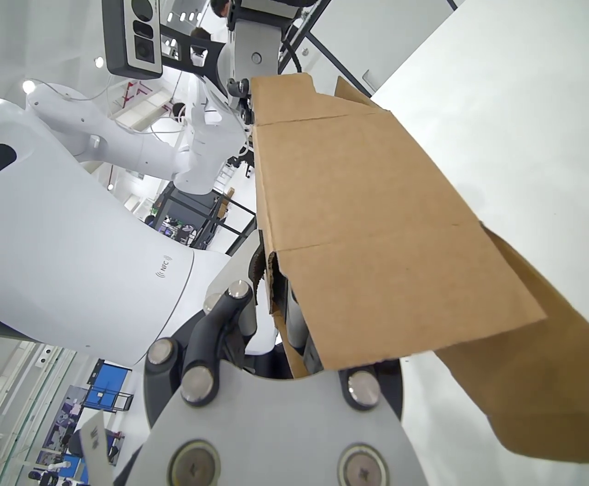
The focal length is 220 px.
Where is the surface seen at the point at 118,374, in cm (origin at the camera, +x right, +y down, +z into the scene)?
(-263.8, 210.2, 330.3)

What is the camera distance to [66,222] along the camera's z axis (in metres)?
0.265

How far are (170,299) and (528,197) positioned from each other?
43.7 centimetres

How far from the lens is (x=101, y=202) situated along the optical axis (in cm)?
30.7

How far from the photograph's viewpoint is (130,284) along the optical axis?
29.3cm

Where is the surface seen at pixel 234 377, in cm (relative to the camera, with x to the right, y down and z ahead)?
(-1.5, 3.8, 6.0)

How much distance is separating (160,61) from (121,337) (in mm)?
324

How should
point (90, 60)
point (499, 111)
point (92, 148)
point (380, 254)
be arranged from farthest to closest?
point (90, 60)
point (92, 148)
point (499, 111)
point (380, 254)

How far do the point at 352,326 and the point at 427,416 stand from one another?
0.215 m

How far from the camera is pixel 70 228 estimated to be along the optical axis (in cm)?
26.7

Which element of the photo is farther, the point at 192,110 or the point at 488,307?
the point at 192,110

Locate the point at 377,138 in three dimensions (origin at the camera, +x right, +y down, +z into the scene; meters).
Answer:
(0.043, -0.049, 0.106)

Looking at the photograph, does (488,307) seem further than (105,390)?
No

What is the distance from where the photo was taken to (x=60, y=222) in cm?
26.1

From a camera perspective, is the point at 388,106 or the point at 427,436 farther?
the point at 388,106

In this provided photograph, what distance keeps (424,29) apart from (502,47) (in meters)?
0.581

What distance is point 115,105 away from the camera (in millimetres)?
5154

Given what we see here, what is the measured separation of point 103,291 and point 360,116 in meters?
0.344

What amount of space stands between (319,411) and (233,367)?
26mm

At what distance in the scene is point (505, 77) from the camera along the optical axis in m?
0.272

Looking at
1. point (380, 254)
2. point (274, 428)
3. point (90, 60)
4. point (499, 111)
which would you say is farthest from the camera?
point (90, 60)

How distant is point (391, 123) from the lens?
0.368 feet

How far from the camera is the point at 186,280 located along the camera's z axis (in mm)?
331
